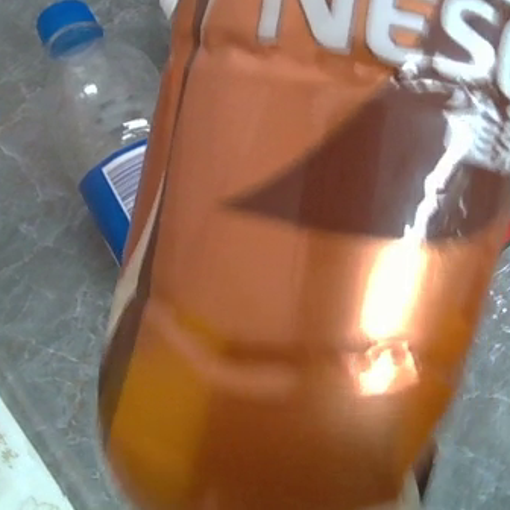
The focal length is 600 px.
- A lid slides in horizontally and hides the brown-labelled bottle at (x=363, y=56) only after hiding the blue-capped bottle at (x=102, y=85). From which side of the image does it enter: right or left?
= left
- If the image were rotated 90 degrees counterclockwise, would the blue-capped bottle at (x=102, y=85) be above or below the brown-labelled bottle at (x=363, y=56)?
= below
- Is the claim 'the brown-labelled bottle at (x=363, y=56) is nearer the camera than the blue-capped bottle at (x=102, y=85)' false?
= no
